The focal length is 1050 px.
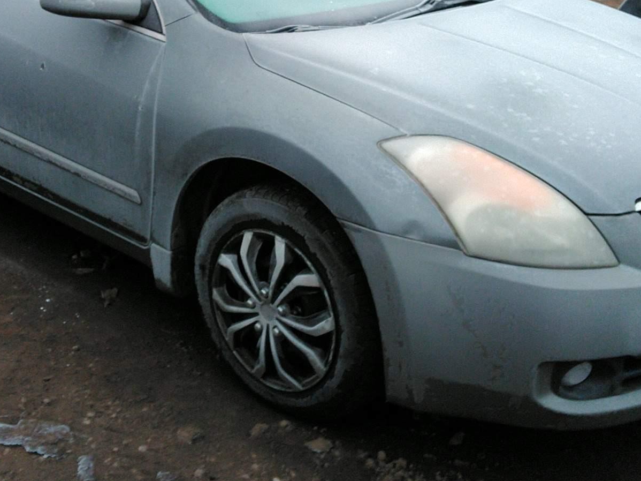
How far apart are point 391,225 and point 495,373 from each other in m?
0.44

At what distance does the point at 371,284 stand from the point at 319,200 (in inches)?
10.8

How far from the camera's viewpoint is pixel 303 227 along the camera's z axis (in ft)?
9.20

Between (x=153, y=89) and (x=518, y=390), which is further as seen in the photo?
(x=153, y=89)

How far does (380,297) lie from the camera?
269cm

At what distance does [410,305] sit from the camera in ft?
8.68

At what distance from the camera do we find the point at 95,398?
3.23 m

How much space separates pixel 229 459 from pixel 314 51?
118 centimetres

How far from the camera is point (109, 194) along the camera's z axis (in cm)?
340

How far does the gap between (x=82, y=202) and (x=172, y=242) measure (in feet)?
1.52

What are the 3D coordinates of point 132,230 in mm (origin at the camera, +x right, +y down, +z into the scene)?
(-611, -34, 3379)

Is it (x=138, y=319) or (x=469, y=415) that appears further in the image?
(x=138, y=319)

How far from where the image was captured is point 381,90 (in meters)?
2.83

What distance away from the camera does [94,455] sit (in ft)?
9.72

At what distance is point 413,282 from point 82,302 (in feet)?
5.24

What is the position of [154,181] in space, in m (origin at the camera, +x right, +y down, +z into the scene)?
(-0.52, -0.18, 3.22)

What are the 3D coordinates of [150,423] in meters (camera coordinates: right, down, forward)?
(-0.50, 0.54, 3.12)

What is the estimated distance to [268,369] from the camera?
309 centimetres

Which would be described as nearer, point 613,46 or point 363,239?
point 363,239

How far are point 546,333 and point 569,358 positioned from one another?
0.09 m

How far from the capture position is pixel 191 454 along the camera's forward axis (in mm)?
2986
